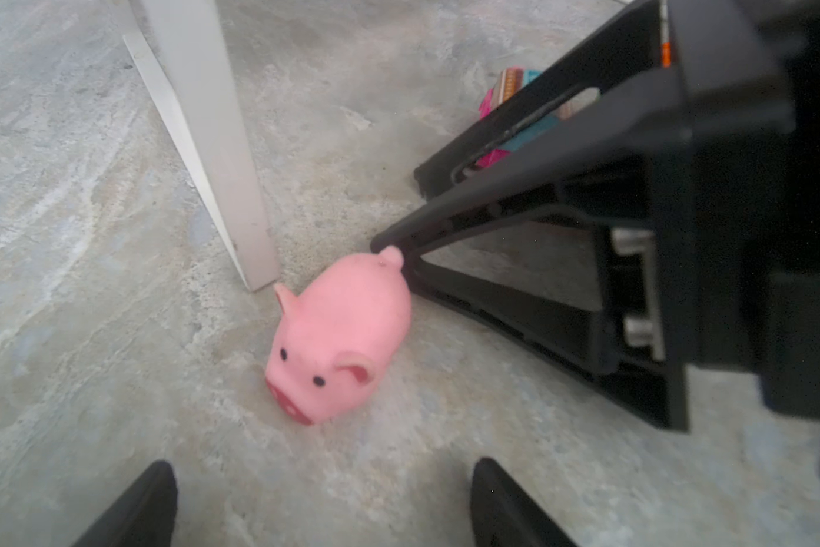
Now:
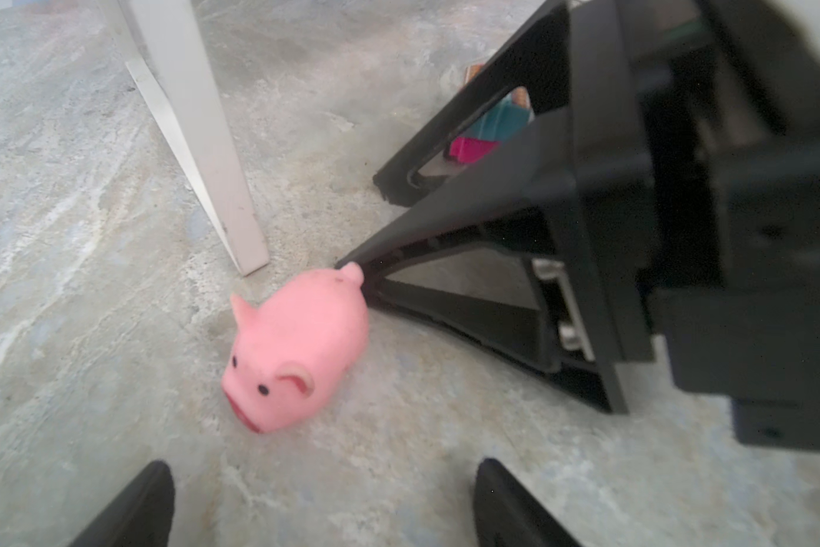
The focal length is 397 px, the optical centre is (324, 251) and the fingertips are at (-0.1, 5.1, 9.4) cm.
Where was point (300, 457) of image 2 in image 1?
[314, 506]
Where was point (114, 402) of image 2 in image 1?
[107, 432]
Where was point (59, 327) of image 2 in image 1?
[46, 340]
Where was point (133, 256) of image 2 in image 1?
[129, 260]
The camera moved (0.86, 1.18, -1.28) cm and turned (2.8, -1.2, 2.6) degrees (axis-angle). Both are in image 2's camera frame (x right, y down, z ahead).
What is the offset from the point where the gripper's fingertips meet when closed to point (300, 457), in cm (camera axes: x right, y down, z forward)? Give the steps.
Match in image 1: (314, 506)
Lens distortion: small
With the camera's turn undone = (314, 506) rotated by (-2.8, 1.2, -2.6) degrees = (335, 534)
Parallax in y = 534 - 457 = 77 px
Pixels from centre = 534 - 251 = 283 px
Depth = (focal length · move down - pixels from centre · move ahead) / parallax = (397 · 1.18 - 283 · (-1.28)) / 77 = (468.46 - (-362.24)) / 77 = 830.7 / 77 = 10.8 cm
Right of the camera ≈ -0.6 cm
Down from the camera ≈ 5.2 cm
Offset = (right, down, depth) - fingertips = (-0.6, 5.2, 10.8) - (-0.1, 5.1, 9.4) = (-0.5, 0.1, 1.4) cm
Between the fingers? maybe
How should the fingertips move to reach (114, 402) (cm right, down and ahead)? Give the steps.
Match in image 1: (107, 432)
Lens distortion: small
With the camera's turn undone = (107, 432) rotated by (-2.8, 1.2, -2.6) degrees = (121, 464)
Parallax in y = 464 - 402 = 62 px
Pixels from centre = 464 - 251 = 213 px
Depth = (focal length · move down - pixels from centre · move ahead) / parallax = (397 · 1.18 - 213 · (-1.28)) / 62 = (468.46 - (-272.64)) / 62 = 741.1 / 62 = 12.0 cm
Right of the camera ≈ -6.3 cm
Down from the camera ≈ 4.3 cm
Offset = (right, down, depth) - fingertips = (-6.3, 4.3, 12.0) - (-0.1, 5.1, 9.4) = (-6.2, -0.8, 2.6) cm
Between the fingers? no
